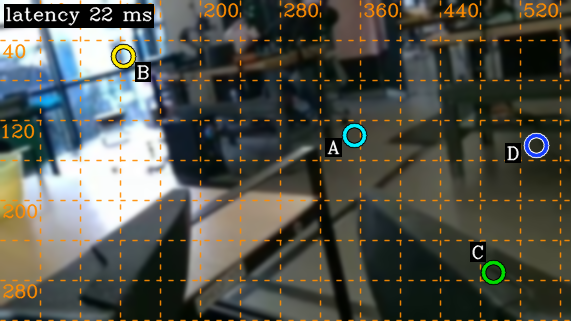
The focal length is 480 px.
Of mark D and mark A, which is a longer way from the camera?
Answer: mark A
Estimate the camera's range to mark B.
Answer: roughly 14.5 ft
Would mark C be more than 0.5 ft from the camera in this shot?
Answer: no
